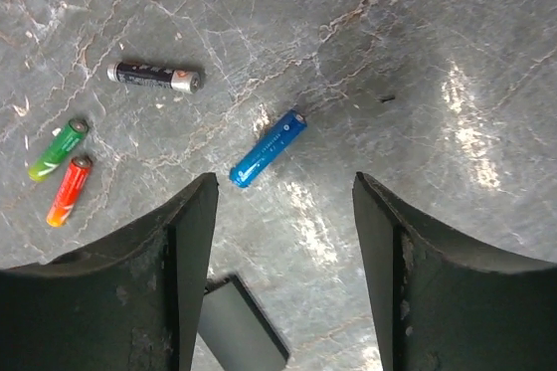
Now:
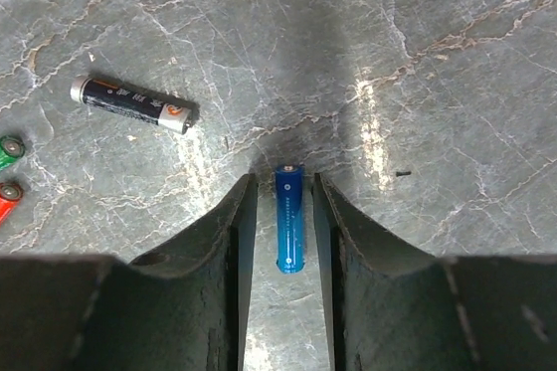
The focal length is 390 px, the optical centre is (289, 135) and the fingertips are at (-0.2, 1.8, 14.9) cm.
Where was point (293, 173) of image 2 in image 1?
[289, 116]
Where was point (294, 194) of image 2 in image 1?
[294, 132]
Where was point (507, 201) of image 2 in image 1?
[500, 110]
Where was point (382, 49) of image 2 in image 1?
out of view
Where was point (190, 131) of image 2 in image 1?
[201, 91]
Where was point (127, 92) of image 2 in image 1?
[147, 66]
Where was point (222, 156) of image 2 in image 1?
[229, 109]
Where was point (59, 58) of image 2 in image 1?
[100, 51]
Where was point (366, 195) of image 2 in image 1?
[358, 125]
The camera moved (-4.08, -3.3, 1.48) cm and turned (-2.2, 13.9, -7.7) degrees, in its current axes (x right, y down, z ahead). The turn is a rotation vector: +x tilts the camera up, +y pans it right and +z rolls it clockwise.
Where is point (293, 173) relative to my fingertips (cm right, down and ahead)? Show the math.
Same point in image 1: (289, 116)
Lens distortion: small
Corrected for the turn = (289, 116) rotated by (2.2, -13.9, 7.7) degrees = (196, 94)
Parallax in x = 196 - 293 = -97 px
Pixels from centre = 196 - 289 = -93 px
Depth = (focal length * move right - pixels from centre * move ahead) / parallax = (390 * (-4.08) - (-93) * 1.48) / (-97) = (-1591.2 - (-137.64)) / (-97) = -1453.56 / (-97) = 15.0 cm
Right of the camera = (x - centre x) * depth / focal length = (293 - 289) * 15.0 / 390 = 0.2 cm
Down from the camera = (y - centre y) * depth / focal length = (173 - 135) * 15.0 / 390 = 1.5 cm
Offset = (right, down, depth) - fingertips = (0.2, 1.5, 15.0) - (-0.2, 1.8, 14.9) = (0.4, -0.3, 0.1) cm
If I closed now, would that point be between the fingertips? yes
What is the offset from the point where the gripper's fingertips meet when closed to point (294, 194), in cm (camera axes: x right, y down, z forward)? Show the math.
Same point in image 1: (294, 132)
Lens distortion: small
Corrected for the turn = (294, 132) rotated by (2.2, -13.9, 7.7) degrees = (199, 111)
Parallax in x = 199 - 294 = -95 px
Pixels from centre = 199 - 289 = -90 px
Depth = (focal length * move right - pixels from centre * move ahead) / parallax = (390 * (-4.08) - (-90) * 1.48) / (-95) = (-1591.2 - (-133.2)) / (-95) = -1458 / (-95) = 15.3 cm
Right of the camera = (x - centre x) * depth / focal length = (294 - 289) * 15.3 / 390 = 0.2 cm
Down from the camera = (y - centre y) * depth / focal length = (194 - 135) * 15.3 / 390 = 2.3 cm
Offset = (right, down, depth) - fingertips = (0.2, 2.3, 15.3) - (-0.2, 1.8, 14.9) = (0.4, 0.5, 0.4) cm
If I closed now, would that point be between the fingertips? yes
